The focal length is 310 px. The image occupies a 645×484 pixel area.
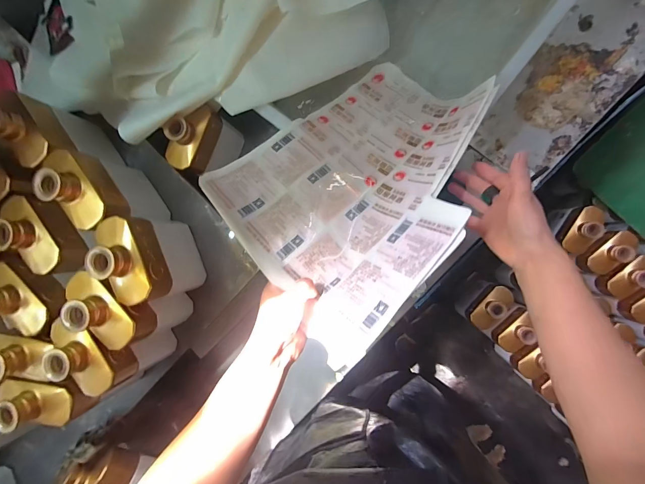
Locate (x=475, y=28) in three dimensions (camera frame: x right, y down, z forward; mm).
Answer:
(256, -357, 515)

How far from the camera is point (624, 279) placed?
0.698 m

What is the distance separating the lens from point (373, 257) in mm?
366

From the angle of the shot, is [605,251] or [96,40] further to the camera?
[605,251]

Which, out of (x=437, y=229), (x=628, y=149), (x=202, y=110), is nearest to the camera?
(x=437, y=229)

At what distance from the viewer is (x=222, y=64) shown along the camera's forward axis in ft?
1.427

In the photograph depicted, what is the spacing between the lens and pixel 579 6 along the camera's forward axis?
0.526 m

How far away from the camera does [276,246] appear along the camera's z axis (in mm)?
386

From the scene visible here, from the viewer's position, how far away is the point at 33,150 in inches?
15.61

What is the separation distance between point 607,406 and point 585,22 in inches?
24.31

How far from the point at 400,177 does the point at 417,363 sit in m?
0.662

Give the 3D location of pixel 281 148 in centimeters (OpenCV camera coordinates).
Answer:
(-6.0, -13.7, 44.7)

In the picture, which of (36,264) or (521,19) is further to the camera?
(521,19)

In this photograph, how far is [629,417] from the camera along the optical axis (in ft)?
0.861

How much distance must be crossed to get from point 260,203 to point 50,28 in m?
0.513

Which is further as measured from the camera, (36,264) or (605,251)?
(605,251)

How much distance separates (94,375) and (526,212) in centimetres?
55.4

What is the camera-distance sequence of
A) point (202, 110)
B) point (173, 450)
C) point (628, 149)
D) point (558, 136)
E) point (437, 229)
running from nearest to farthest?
1. point (173, 450)
2. point (437, 229)
3. point (202, 110)
4. point (558, 136)
5. point (628, 149)

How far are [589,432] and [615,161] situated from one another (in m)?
0.892

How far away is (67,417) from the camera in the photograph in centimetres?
39.6

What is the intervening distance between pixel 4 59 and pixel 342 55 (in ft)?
1.877

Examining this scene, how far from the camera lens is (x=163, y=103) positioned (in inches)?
17.74

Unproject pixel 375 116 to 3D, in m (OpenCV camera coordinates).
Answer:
(0.085, -0.202, 0.495)
